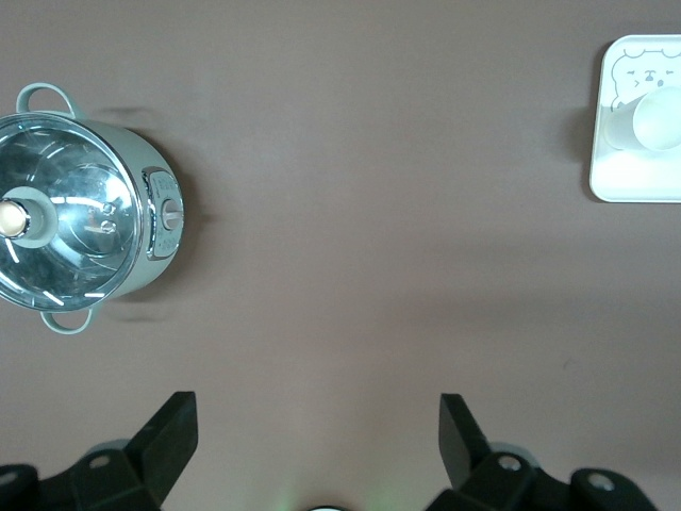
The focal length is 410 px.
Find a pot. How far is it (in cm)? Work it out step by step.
Position in the image: (93, 210)
Opposite edges: (92, 120), (92, 320)
Size in pixels = 320 - 120 = 200 px
Physical size ≈ 25.0 cm
Depth = focal length · physical size / size in pixels = 410 · 25.0 / 200 = 51.2 cm
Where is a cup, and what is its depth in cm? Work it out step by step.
Position in the image: (646, 122)
Opposite edges: (642, 96), (642, 149)
Size in pixels = 149 - 96 = 53 px
Physical size ≈ 6.2 cm
Depth = focal length · physical size / size in pixels = 410 · 6.2 / 53 = 48.0 cm
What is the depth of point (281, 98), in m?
0.59
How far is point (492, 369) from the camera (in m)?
0.64
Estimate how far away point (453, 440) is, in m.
0.13
